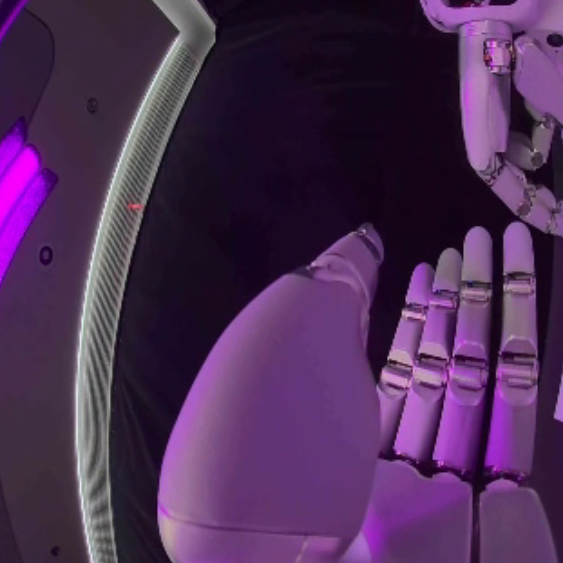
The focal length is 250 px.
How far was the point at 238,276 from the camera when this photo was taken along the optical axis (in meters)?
0.82

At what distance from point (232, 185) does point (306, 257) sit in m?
0.41

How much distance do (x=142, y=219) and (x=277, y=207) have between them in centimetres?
93.1

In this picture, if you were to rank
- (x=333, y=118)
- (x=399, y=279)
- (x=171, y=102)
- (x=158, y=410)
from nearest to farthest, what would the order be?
(x=399, y=279)
(x=333, y=118)
(x=158, y=410)
(x=171, y=102)

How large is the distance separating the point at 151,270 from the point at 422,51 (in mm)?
1327

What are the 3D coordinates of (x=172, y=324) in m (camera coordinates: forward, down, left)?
(0.989, 0.133, 0.456)

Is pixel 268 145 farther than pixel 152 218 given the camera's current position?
No

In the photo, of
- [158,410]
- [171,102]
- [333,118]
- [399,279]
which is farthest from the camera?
[171,102]

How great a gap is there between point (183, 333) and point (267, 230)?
1.541 feet

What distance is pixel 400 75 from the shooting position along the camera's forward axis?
0.64 meters

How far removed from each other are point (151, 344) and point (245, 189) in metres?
0.70

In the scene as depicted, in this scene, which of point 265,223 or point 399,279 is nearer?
point 399,279

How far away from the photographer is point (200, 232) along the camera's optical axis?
974 mm

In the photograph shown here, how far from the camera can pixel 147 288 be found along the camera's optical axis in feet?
3.74

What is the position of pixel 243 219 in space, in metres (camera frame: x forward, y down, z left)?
(0.853, -0.169, 0.133)

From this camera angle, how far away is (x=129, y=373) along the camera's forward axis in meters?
1.15

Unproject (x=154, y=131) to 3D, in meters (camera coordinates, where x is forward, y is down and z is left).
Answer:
(1.263, -0.680, 0.747)

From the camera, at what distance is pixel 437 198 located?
524 mm

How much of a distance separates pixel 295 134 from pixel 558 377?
854 millimetres

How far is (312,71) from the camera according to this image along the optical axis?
2.717 feet

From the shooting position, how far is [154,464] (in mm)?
968

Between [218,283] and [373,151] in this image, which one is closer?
[373,151]

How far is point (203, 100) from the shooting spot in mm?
1183
